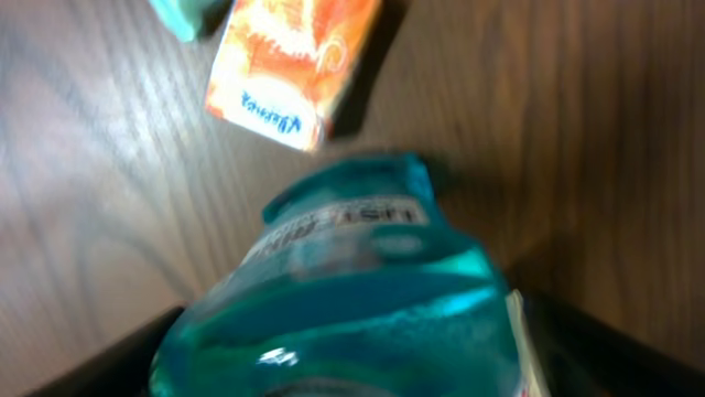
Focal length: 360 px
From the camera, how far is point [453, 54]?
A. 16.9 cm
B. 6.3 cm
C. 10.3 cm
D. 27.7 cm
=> A
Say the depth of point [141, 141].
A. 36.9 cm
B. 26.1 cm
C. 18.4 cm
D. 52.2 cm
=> C
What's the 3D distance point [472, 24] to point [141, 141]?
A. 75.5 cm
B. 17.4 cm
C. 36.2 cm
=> B
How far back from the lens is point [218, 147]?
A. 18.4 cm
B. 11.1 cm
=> A
